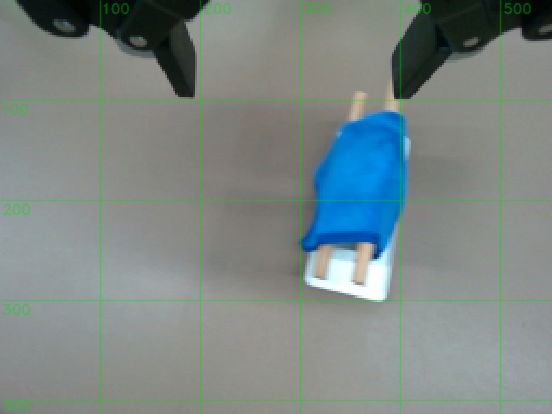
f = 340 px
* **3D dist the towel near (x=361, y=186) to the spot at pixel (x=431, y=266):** 0.172 m
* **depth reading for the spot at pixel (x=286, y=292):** 0.466 m
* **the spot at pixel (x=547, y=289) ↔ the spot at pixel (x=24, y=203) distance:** 0.837 m
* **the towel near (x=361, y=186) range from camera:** 0.355 m
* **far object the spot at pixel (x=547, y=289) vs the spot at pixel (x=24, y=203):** the spot at pixel (x=24, y=203)
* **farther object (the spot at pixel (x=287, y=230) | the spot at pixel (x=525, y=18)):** the spot at pixel (x=287, y=230)
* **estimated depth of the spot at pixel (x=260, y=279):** 0.479 m
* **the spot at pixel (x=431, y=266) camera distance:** 0.435 m
